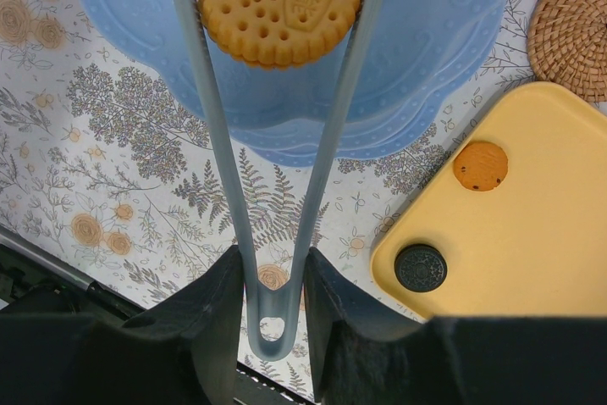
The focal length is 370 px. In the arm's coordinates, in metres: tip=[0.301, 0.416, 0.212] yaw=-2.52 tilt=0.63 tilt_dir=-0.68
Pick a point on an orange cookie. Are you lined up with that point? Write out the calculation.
Orange cookie: pixel (481, 166)
Going straight down, the gripper lands at: (318, 169)
Gap right in the image ≈ 0.137 m
Gap up in the image ≈ 0.008 m
Image right, in the arm's axes = (cos(yaw), sin(yaw)) = (cos(-2.52), sin(-2.52)) = (-0.813, -0.582)
Image up, in the arm's axes = (-sin(yaw), cos(yaw)) = (0.582, -0.813)
Move = gap right * image right + gap up * image up = 0.137 * (-0.813, -0.582) + 0.008 * (0.582, -0.813) = (-0.107, -0.086) m
Target = tip + move = (0.301, 0.416) + (-0.107, -0.086) = (0.194, 0.330) m
Length of the move = sqrt((-0.107)^2 + (-0.086)^2) = 0.137 m
Lined up (within 0.02 m)? 0.137 >= 0.02, so no
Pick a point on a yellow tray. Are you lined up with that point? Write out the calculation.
Yellow tray: pixel (557, 229)
Going straight down, the gripper lands at: (318, 169)
Gap right in the image ≈ 0.208 m
Gap up in the image ≈ -0.046 m
Image right, in the arm's axes = (cos(yaw), sin(yaw)) = (cos(-2.52), sin(-2.52)) = (-0.813, -0.582)
Image up, in the arm's axes = (-sin(yaw), cos(yaw)) = (0.582, -0.813)
Move = gap right * image right + gap up * image up = 0.208 * (-0.813, -0.582) + (-0.046) * (0.582, -0.813) = (-0.196, -0.084) m
Target = tip + move = (0.301, 0.416) + (-0.196, -0.084) = (0.105, 0.332) m
Length of the move = sqrt((-0.196)^2 + (-0.084)^2) = 0.213 m
Lined up (within 0.02 m)? 0.213 >= 0.02, so no
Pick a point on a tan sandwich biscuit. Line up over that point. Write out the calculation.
Tan sandwich biscuit: pixel (278, 30)
Going straight down, the gripper lands at: (318, 169)
Gap right in the image ≈ 0.007 m (measured in the arm's xy plane; from this camera angle, the point appears left of the landing spot)
Gap up in the image ≈ 0.077 m
Image right, in the arm's axes = (cos(yaw), sin(yaw)) = (cos(-2.52), sin(-2.52)) = (-0.813, -0.582)
Image up, in the arm's axes = (-sin(yaw), cos(yaw)) = (0.582, -0.813)
Move = gap right * image right + gap up * image up = 0.007 * (-0.813, -0.582) + 0.077 * (0.582, -0.813) = (0.039, -0.067) m
Target = tip + move = (0.301, 0.416) + (0.039, -0.067) = (0.340, 0.349) m
Length of the move = sqrt(0.039^2 + (-0.067)^2) = 0.078 m
Lined up to begin with (within 0.02 m)? 0.078 >= 0.02, so no
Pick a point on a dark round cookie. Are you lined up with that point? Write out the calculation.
Dark round cookie: pixel (420, 268)
Going straight down, the gripper lands at: (318, 169)
Gap right in the image ≈ 0.097 m
Gap up in the image ≈ -0.087 m
Image right, in the arm's axes = (cos(yaw), sin(yaw)) = (cos(-2.52), sin(-2.52)) = (-0.813, -0.582)
Image up, in the arm's axes = (-sin(yaw), cos(yaw)) = (0.582, -0.813)
Move = gap right * image right + gap up * image up = 0.097 * (-0.813, -0.582) + (-0.087) * (0.582, -0.813) = (-0.129, 0.014) m
Target = tip + move = (0.301, 0.416) + (-0.129, 0.014) = (0.172, 0.430) m
Length of the move = sqrt((-0.129)^2 + 0.014^2) = 0.130 m
Lined up (within 0.02 m)? 0.130 >= 0.02, so no
